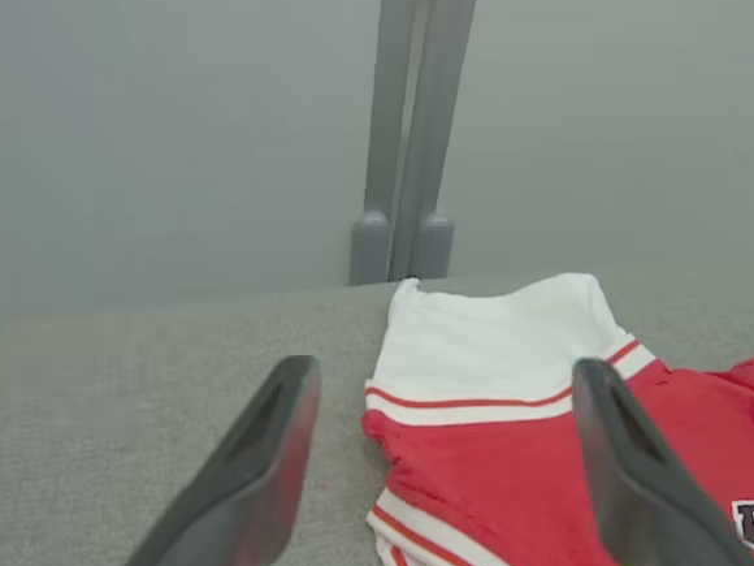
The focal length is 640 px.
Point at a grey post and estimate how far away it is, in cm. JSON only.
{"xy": [420, 93], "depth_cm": 59.1}
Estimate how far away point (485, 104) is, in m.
0.618
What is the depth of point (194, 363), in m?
0.302
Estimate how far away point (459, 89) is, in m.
0.598
